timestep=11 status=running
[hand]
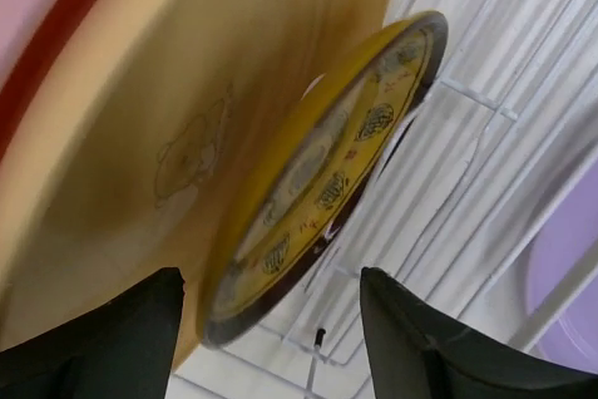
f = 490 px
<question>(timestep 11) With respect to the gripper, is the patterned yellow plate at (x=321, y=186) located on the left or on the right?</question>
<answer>right</answer>
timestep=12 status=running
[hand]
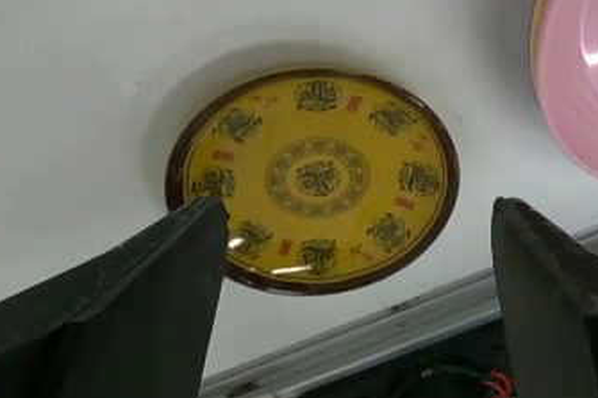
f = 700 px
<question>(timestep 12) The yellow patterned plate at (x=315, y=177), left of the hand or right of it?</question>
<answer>left</answer>
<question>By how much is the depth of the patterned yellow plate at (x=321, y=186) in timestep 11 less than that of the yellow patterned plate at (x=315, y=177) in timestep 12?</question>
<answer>16.2 cm</answer>
